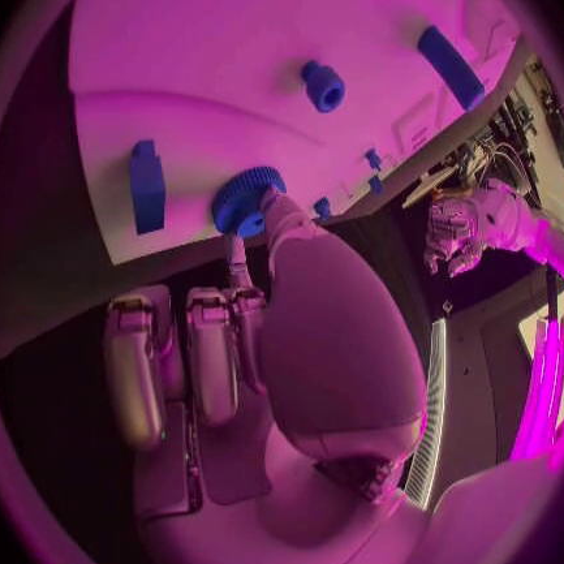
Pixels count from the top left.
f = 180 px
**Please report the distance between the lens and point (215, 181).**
Approximately 9.3 centimetres

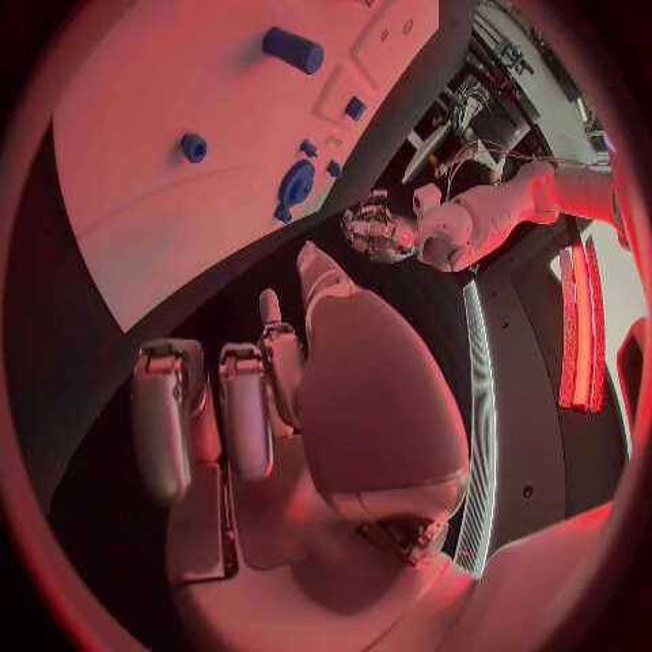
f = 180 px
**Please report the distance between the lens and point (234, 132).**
Approximately 9.6 centimetres

